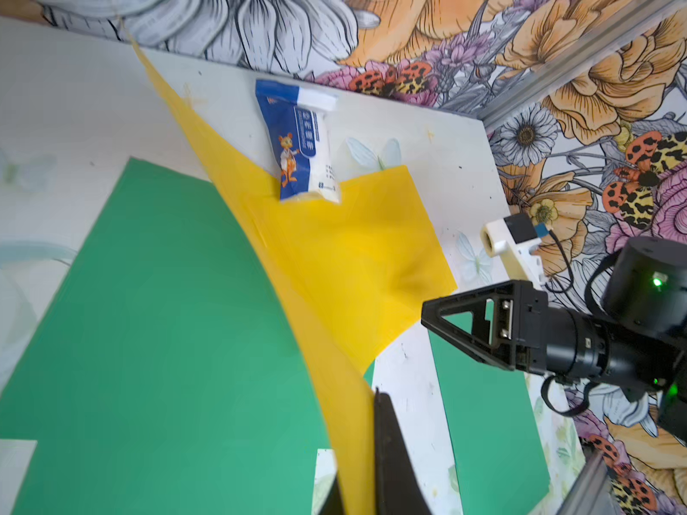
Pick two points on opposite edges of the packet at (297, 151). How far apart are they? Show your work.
True size ≈ 12.9 cm
Edge pixels: (295, 86), (300, 198)
Size in pixels = sqrt((300 - 295)^2 + (198 - 86)^2) = 112 px
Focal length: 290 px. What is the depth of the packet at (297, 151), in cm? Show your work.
Distance = focal length * true size / size in pixels = 290 * 12.9 / 112 = 33.4 cm
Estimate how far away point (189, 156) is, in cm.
29.2
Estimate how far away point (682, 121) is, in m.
0.460
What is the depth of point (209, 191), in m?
0.296
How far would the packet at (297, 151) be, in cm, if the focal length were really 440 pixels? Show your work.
Distance = focal length * true size / size in pixels = 440 * 12.9 / 112 = 50.7 cm
